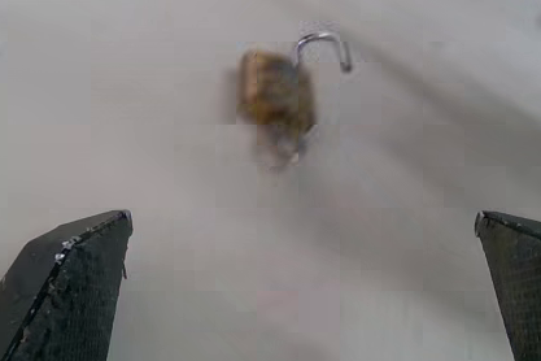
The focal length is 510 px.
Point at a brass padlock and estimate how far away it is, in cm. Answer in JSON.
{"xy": [275, 82], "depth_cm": 16.7}
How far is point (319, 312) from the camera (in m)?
0.13
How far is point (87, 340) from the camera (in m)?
0.08
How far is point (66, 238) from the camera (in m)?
0.08
